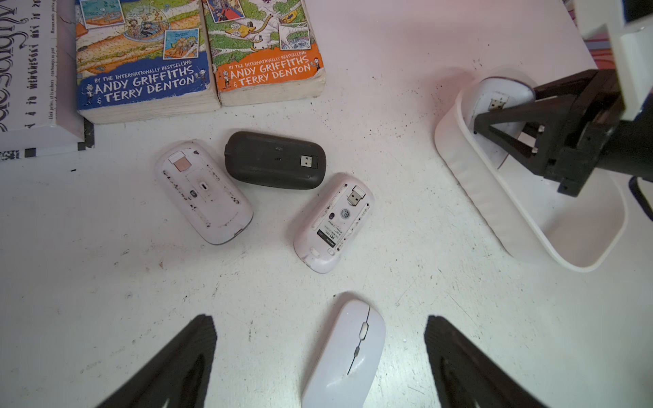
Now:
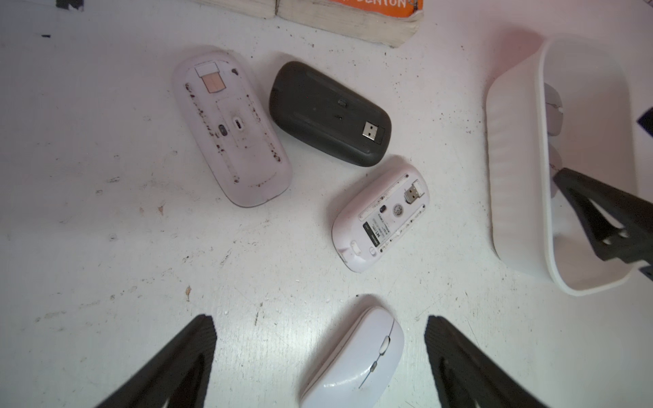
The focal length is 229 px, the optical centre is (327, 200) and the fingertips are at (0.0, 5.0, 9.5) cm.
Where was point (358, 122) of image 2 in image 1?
[295, 158]
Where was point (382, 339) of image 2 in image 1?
[359, 325]
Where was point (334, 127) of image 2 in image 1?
[277, 167]
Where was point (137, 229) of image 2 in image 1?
[145, 284]
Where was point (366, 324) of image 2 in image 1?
[342, 316]
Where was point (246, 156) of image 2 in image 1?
[213, 207]
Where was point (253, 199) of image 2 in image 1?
[223, 236]
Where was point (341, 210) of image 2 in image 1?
[299, 227]
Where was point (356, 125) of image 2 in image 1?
[294, 160]
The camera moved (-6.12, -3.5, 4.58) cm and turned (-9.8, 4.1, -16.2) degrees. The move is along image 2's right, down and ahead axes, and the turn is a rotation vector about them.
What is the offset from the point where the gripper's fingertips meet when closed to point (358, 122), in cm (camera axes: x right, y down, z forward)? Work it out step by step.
Same point in image 1: (295, 158)
Lens distortion: small
Without the rotation = (295, 158) rotated by (9.8, -4.1, 16.2) degrees = (296, 105)
Shift in x = 296 - 358 = -62 px
Pixels from centre = 296 - 327 = -31 px
Depth = (focal length * move right - pixels from centre * move ahead) / shift = (229 * (-6.12) - (-31) * 4.58) / (-62) = (-1401.48 - (-141.98)) / (-62) = -1259.5 / (-62) = 20.3 cm
Right of the camera: about 2.8 cm
Down from the camera: about -6.4 cm
From the fingertips = (right, down, depth) - fingertips = (2.8, -6.4, 20.3) - (0.0, 5.0, 9.5) = (2.8, -11.4, 10.8) cm
Between the fingers? no
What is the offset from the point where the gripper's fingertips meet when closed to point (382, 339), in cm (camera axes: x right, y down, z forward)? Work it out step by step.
Same point in image 1: (359, 325)
Lens distortion: small
Without the rotation = (359, 325) rotated by (9.8, -4.1, 16.2) degrees = (313, 280)
Shift in x = 313 - 382 = -69 px
Pixels from centre = 313 - 327 = -14 px
Depth = (focal length * move right - pixels from centre * move ahead) / shift = (229 * (-6.12) - (-14) * 4.58) / (-69) = (-1401.48 - (-64.12)) / (-69) = -1337.36 / (-69) = 19.4 cm
Right of the camera: about 4.7 cm
Down from the camera: about 11.1 cm
From the fingertips = (right, down, depth) - fingertips = (4.7, 11.1, 19.4) - (0.0, 5.0, 9.5) = (4.7, 6.1, 9.9) cm
Between the fingers? no
